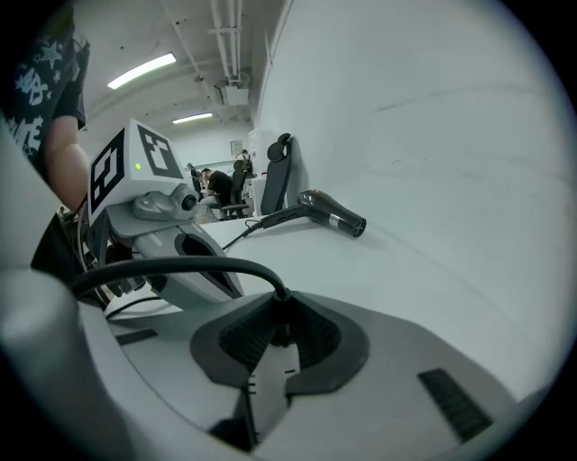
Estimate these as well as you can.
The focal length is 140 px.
From the viewpoint of this photo, the point at (319,152) is 55 centimeters away.
The depth at the point at (318,126) is 50 centimeters.
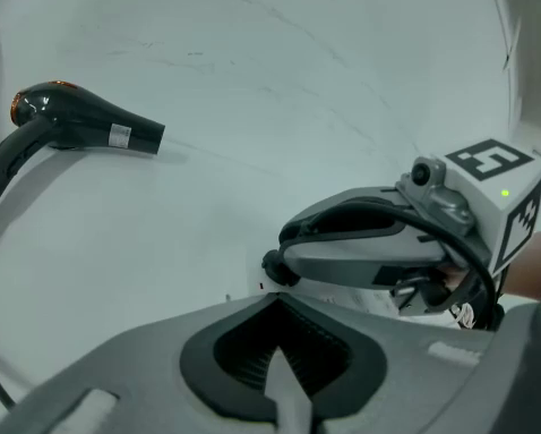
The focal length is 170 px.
From the viewpoint of this photo, the power strip near (340,297) is 15 centimeters away.
The depth at the point at (189,91) is 26 centimeters.
